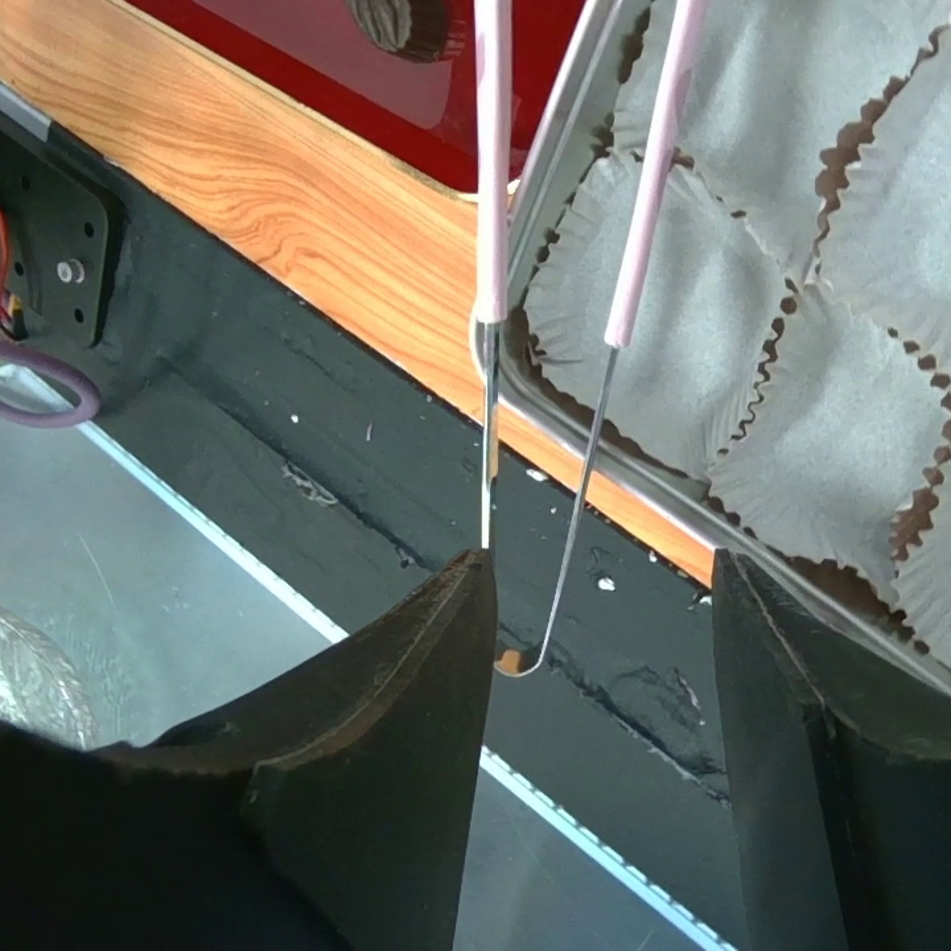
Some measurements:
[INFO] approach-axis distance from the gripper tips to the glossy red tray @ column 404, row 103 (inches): 6.8
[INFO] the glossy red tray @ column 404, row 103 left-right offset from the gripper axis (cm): left: 6.1
